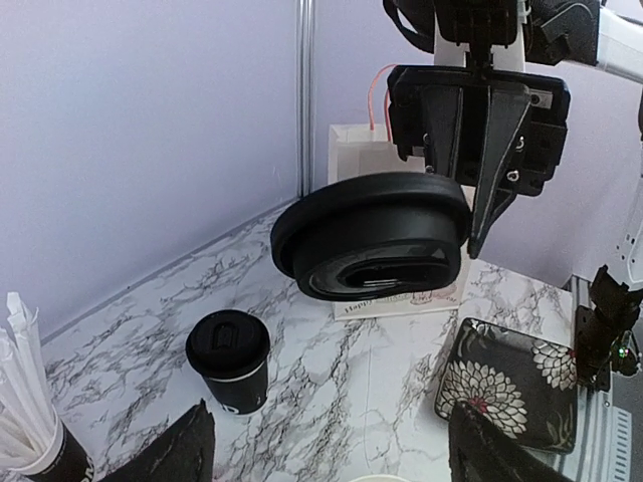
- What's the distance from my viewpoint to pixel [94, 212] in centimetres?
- Approximately 49.0 centimeters.
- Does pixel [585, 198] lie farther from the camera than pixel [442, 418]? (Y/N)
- Y.
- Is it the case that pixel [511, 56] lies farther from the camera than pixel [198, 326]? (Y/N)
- N.
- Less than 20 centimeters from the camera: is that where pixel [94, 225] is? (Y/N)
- N.
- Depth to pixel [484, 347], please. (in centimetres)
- Approximately 44.3 centimeters.
